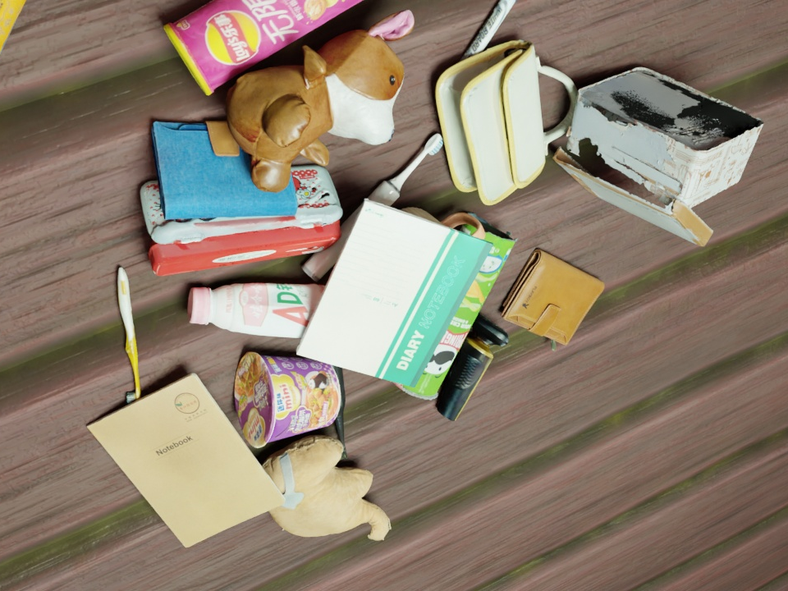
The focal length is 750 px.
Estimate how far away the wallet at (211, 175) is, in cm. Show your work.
Edges: (156, 169), (291, 169)
Physical size across the line of sight ≈ 13.4 cm
Size in pixels = 291 - 156 = 135 px
Depth = focal length * physical size / size in pixels = 750 * 13.4 / 135 = 74.4 cm
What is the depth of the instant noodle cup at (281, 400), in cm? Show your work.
Edges: (233, 398), (342, 398)
Physical size across the line of sight ≈ 13.1 cm
Size in pixels = 342 - 233 = 109 px
Depth = focal length * physical size / size in pixels = 750 * 13.1 / 109 = 90.1 cm
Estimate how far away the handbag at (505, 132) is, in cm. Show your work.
Edges: (498, 44), (497, 203)
Physical size across the line of sight ≈ 18.2 cm
Size in pixels = sqrt((498 - 497)^2 + (203 - 44)^2) = 159 px
Depth = focal length * physical size / size in pixels = 750 * 18.2 / 159 = 85.8 cm
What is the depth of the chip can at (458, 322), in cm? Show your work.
Edges: (489, 223), (420, 399)
Physical size across the line of sight ≈ 23.9 cm
Size in pixels = sqrt((489 - 420)^2 + (399 - 223)^2) = 189 px
Depth = focal length * physical size / size in pixels = 750 * 23.9 / 189 = 94.8 cm
